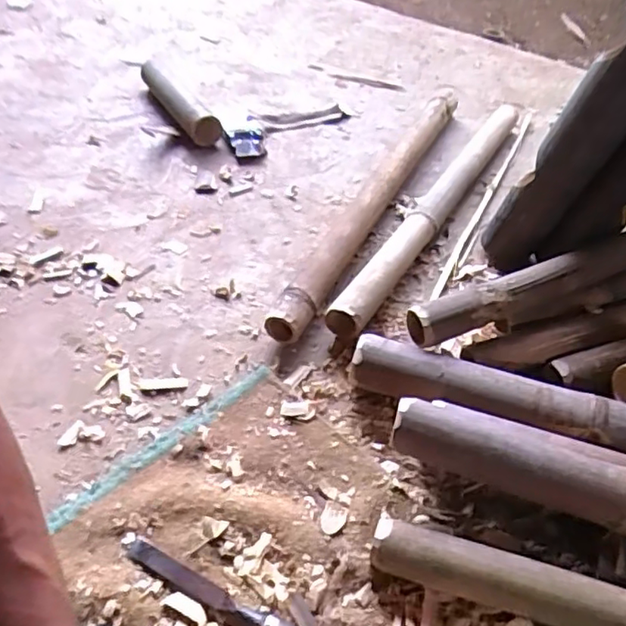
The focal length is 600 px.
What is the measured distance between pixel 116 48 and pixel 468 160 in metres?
0.74

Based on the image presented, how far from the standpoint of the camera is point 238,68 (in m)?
1.17

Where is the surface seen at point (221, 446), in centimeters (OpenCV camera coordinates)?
(-9.1, 13.3, 61.1)

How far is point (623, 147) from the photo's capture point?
0.66 m

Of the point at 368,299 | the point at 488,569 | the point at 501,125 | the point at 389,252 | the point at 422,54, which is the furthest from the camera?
the point at 422,54

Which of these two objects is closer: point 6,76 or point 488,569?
point 488,569

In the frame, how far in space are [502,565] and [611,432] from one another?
0.18 m

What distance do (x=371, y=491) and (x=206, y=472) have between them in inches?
6.30

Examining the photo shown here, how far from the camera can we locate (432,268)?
2.688 ft

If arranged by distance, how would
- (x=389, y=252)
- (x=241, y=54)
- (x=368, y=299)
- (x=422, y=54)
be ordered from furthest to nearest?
(x=422, y=54), (x=241, y=54), (x=389, y=252), (x=368, y=299)

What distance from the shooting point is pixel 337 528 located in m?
0.55

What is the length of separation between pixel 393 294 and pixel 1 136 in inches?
26.36

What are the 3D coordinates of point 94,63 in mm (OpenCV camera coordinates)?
(-408, -468, 1136)

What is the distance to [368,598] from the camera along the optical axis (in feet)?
1.71

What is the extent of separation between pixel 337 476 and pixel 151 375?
0.765 ft

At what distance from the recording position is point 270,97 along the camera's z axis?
1.10 meters

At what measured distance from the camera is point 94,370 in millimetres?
670

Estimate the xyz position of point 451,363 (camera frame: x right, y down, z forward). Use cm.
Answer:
(14.7, 5.3, 63.2)

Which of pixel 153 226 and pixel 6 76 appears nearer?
pixel 153 226

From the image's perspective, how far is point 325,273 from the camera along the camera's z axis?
73.8cm

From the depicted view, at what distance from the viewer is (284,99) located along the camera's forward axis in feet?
3.63

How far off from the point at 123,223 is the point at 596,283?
63.2 centimetres

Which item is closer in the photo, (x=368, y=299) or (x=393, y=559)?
(x=393, y=559)
